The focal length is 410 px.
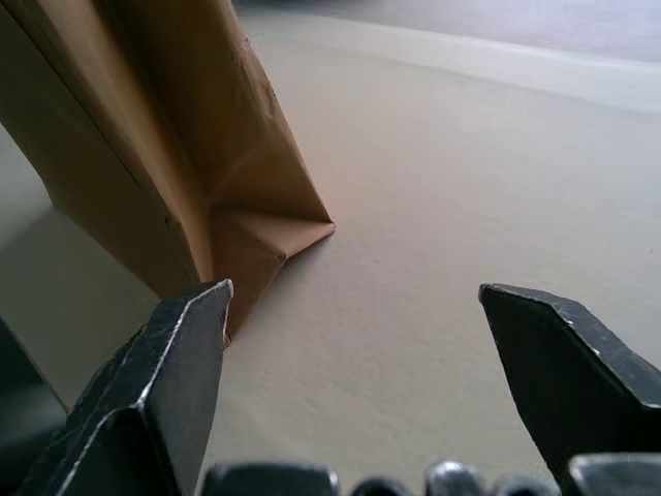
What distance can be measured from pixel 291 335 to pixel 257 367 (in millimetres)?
19

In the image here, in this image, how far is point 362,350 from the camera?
0.159 meters

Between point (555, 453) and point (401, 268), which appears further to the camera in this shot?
point (401, 268)

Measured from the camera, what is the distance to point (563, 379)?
7.1 centimetres

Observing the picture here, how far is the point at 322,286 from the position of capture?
18.3 centimetres

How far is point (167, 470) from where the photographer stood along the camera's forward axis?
2.38 inches

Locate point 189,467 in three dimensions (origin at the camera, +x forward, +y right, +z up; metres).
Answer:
(0.068, -0.023, -0.037)

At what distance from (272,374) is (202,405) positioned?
3.29 inches

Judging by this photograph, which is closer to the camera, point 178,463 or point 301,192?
point 178,463

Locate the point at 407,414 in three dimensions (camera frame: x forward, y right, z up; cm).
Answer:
(13.8, 2.8, -5.7)

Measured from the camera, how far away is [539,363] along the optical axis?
7.8 centimetres

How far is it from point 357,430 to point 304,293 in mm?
64

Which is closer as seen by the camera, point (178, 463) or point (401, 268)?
point (178, 463)

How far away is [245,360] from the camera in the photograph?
0.165m

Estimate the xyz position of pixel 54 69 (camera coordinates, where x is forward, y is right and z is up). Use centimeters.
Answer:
(11.0, -7.4, 4.9)

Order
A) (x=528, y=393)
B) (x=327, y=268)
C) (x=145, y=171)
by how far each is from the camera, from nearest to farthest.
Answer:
1. (x=528, y=393)
2. (x=145, y=171)
3. (x=327, y=268)

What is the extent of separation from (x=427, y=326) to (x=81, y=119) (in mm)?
140

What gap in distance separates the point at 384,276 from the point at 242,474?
135 millimetres

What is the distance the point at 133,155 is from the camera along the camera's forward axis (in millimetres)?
131

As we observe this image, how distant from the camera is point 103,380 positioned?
61 millimetres

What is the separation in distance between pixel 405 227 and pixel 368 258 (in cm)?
2.6

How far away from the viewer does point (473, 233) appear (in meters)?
0.189

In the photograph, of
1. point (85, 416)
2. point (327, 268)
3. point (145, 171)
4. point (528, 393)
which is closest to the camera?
point (85, 416)
